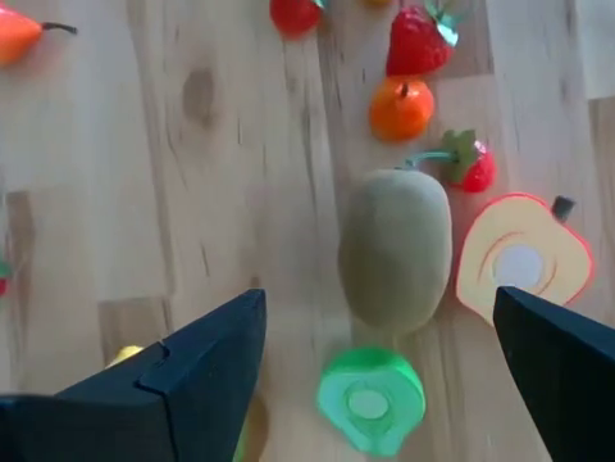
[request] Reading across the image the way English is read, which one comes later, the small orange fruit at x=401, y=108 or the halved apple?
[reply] The halved apple
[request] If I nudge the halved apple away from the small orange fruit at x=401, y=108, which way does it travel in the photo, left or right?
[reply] Right
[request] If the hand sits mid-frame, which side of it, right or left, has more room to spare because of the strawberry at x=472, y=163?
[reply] Left
